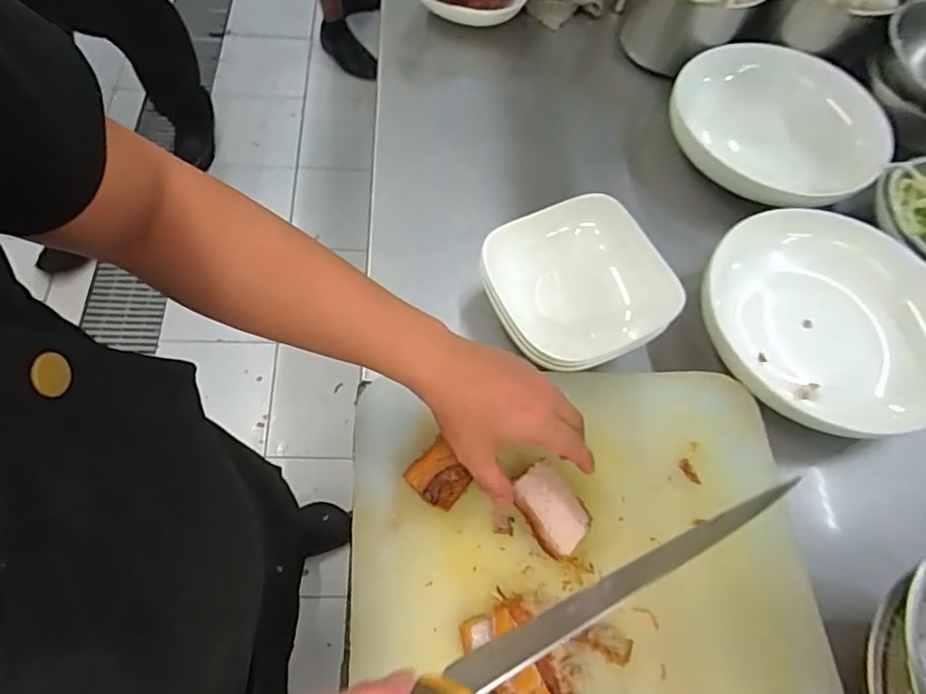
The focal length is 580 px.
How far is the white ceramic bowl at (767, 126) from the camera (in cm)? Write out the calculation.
Opposite edges: (670, 128), (893, 128)
True span ≈ 25.8 cm
Span in the image = 893 − 670 = 223 px
Distance = focal length × true span / span in the image = 580 × 25.8 / 223 = 67.1 cm
